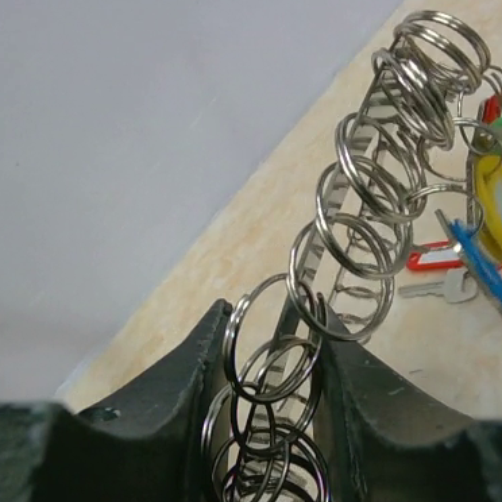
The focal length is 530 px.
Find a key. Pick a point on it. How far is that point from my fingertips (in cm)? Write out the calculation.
Where the fingertips would meet: pixel (273, 315), depth ≈ 14.9 cm
Key: pixel (456, 286), depth ≈ 30.2 cm
Forward = object depth − fingertip depth = 30.2 − 14.9 = 15.3 cm
Right of the fingertips ≈ 10.6 cm
Down from the fingertips ≈ 0.3 cm
Total distance = √(forward² + right² + down²) = √(15.3² + 10.6² + 0.3²) = 18.6 cm
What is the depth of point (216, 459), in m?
0.101
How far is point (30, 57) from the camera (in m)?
0.473
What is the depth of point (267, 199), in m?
0.531
